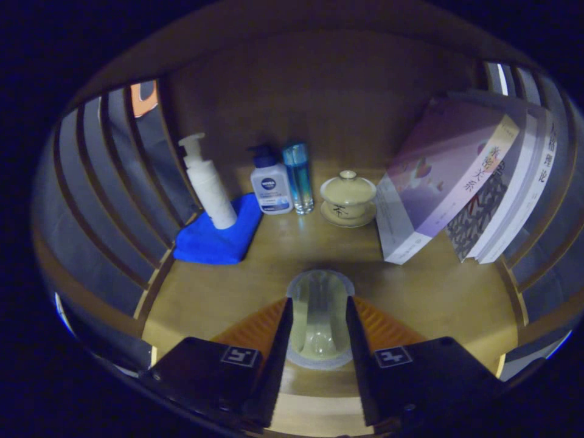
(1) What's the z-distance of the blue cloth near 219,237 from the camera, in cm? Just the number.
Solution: 28.4
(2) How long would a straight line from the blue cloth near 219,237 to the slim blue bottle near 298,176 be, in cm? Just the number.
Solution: 15.7
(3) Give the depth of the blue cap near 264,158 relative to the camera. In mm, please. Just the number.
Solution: 264
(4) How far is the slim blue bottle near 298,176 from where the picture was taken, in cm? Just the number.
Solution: 27.3
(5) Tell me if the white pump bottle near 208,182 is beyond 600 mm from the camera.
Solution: no
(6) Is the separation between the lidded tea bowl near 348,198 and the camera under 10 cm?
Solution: no
